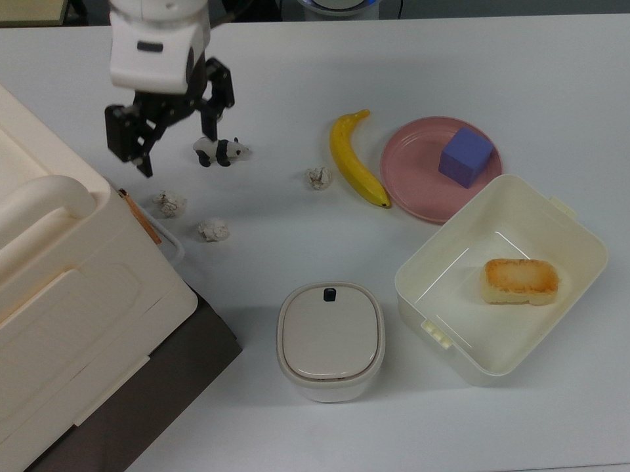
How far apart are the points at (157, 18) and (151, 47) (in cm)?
2.5
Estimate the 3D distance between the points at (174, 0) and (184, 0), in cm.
0.9
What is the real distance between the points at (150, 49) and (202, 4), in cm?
6.3
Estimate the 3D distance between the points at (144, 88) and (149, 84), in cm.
0.7
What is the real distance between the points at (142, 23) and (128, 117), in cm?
12.4
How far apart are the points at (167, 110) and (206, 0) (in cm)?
13.5
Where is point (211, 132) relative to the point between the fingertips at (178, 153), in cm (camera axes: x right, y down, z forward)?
3.8, -2.7, 0.6
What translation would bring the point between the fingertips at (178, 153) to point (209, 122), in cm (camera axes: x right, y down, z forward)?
3.9, -3.6, -0.4
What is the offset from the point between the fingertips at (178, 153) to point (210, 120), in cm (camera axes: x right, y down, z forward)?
4.2, -3.7, -0.8
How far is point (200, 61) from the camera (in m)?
0.58
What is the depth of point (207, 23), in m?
0.55
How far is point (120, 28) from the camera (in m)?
0.51
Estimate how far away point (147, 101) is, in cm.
59.8
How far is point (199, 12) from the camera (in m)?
0.53
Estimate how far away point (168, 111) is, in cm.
61.9
